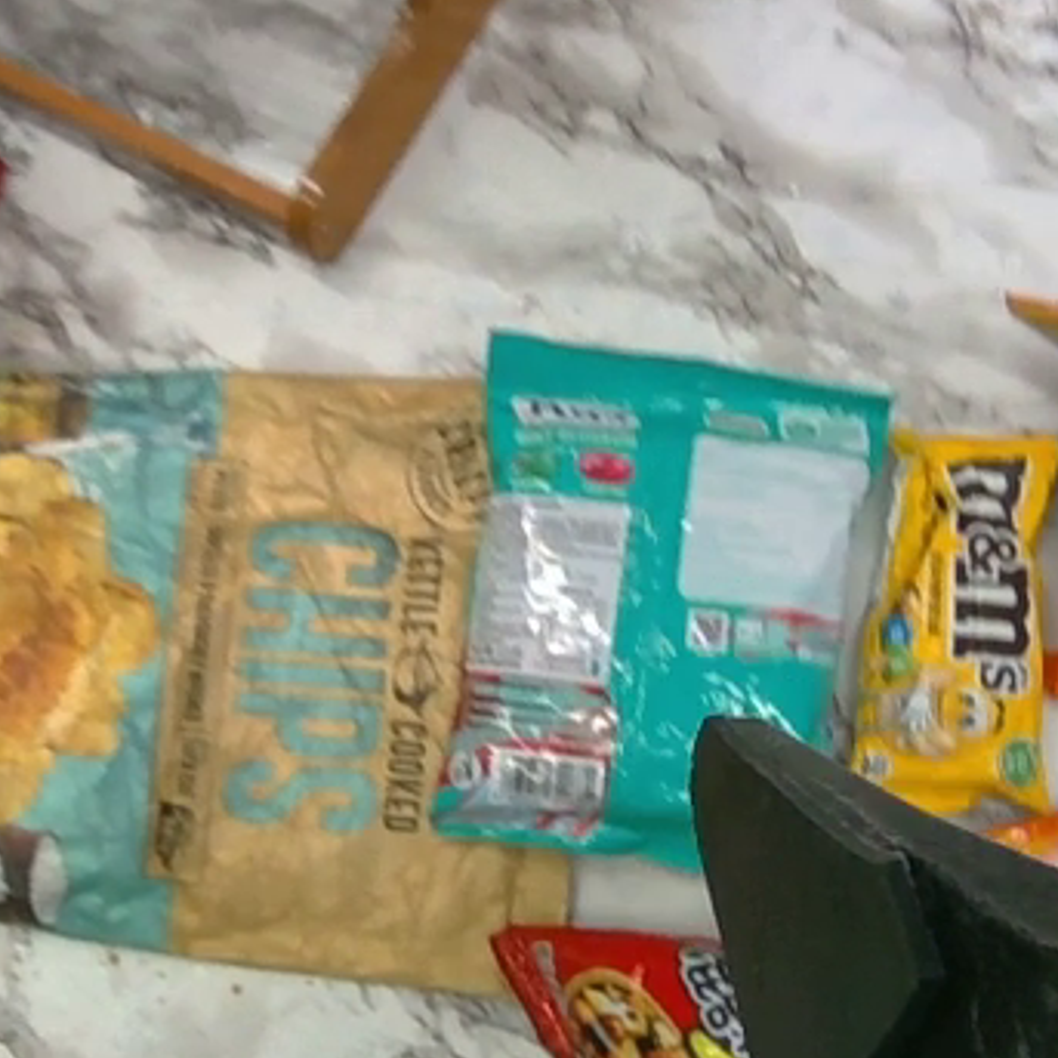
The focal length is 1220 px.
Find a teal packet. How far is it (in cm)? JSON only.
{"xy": [658, 590], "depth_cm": 38.9}
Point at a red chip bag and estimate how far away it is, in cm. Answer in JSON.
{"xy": [630, 1013], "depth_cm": 35.0}
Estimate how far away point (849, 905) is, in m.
0.100
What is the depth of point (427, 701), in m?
0.428
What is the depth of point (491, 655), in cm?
39.8
